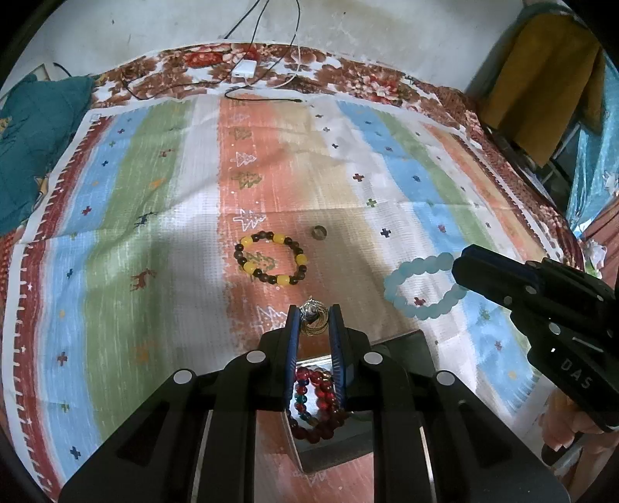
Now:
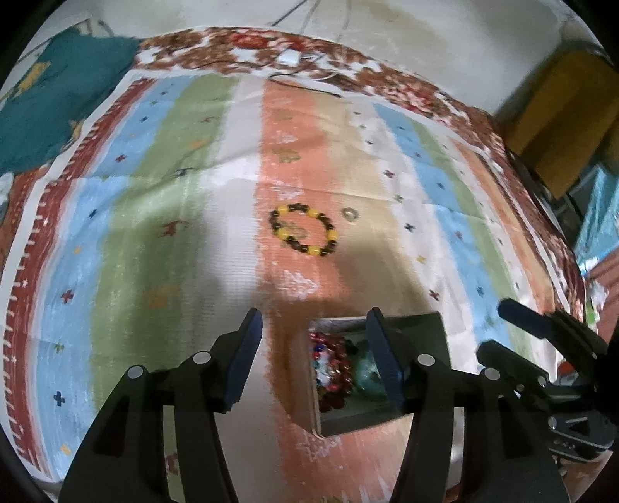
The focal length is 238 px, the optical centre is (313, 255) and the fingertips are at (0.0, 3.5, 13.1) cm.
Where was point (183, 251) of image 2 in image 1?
[156, 302]
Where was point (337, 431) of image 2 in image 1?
[319, 469]
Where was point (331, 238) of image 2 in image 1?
[301, 263]
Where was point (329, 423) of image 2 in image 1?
[311, 454]
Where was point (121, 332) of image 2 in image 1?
[115, 388]
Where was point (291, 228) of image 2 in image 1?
[258, 259]
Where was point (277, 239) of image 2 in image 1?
[245, 274]
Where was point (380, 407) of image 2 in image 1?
[367, 430]
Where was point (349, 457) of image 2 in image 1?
[345, 487]
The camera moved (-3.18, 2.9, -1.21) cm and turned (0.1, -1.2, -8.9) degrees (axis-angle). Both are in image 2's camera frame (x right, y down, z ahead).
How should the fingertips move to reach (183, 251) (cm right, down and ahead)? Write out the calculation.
Match in image 1: (156, 302)
Lens distortion: too large to triangulate
Depth ≈ 22.6 cm
Right of the camera ≈ -13.8 cm
Down from the camera ≈ -0.5 cm
From the fingertips = (right, down, depth) - fingertips = (-13.8, -0.5, 22.6) - (0.0, 3.5, 13.1) = (-13.8, -4.0, 9.5) cm
Would closing now pinch that exact spot? no
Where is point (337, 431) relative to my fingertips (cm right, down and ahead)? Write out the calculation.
Match in image 1: (319, 469)
Lens distortion: too large to triangulate
Depth ≈ 13.6 cm
Right of the camera ≈ 1.7 cm
Down from the camera ≈ 12.5 cm
From the fingertips = (right, down, depth) - fingertips = (1.7, 12.5, 13.6) - (0.0, 3.5, 13.1) = (1.7, 9.0, 0.5) cm
Would closing now pinch that exact spot? no
